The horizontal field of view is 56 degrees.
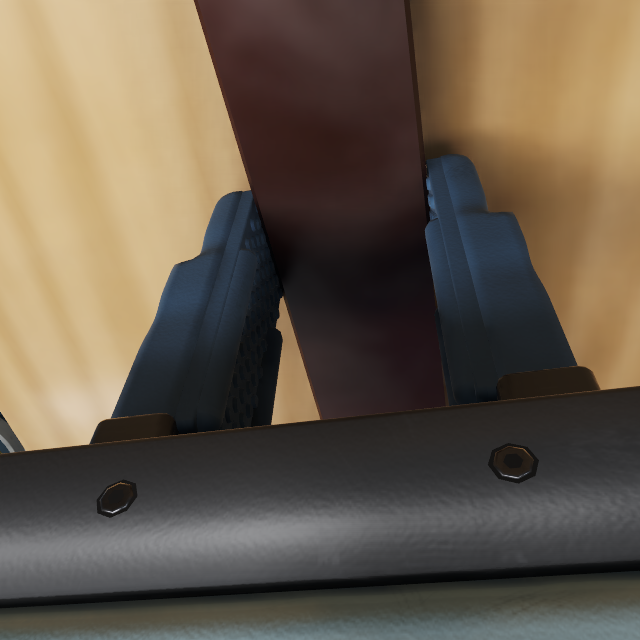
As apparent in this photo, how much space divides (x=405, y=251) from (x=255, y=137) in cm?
4.5

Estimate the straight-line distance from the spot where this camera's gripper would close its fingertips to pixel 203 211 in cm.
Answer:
5.5

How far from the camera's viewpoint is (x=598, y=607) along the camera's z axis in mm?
48

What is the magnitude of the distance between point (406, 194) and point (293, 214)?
0.027 metres

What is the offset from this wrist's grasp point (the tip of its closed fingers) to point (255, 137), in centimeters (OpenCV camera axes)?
(-2.1, -1.5, -2.2)

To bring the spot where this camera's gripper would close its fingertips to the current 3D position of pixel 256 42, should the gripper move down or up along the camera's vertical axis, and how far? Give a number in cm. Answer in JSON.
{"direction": "up", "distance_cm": 3.0}

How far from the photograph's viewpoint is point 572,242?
185mm

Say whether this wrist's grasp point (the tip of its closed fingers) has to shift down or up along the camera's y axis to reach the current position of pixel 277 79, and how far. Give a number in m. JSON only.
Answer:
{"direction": "up", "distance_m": 0.024}

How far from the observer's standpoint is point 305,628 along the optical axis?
0.051m

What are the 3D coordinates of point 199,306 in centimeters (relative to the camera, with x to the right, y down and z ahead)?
(-2.2, -0.2, 11.0)

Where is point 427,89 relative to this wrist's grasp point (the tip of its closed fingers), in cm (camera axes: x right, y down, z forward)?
(2.1, -3.6, 0.6)

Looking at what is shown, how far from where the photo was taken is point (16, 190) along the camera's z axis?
0.597 feet

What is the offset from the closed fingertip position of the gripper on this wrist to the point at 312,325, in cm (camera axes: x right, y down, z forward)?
(-0.9, 2.6, 1.1)

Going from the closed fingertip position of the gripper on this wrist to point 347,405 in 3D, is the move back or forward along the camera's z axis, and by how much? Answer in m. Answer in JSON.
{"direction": "forward", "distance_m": 0.030}

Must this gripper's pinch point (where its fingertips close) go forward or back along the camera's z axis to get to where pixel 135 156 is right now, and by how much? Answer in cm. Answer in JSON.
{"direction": "forward", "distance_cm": 2.2}

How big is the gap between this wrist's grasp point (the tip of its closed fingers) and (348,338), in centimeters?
3.2

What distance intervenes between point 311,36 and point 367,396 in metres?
0.101

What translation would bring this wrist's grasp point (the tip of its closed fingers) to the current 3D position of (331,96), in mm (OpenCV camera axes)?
(-5, -21, -29)

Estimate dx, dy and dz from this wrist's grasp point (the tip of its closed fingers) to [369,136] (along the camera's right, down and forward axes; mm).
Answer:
(3, -15, -24)

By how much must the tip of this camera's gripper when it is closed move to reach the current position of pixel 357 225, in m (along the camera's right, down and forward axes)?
(0.002, 0.002, -0.010)
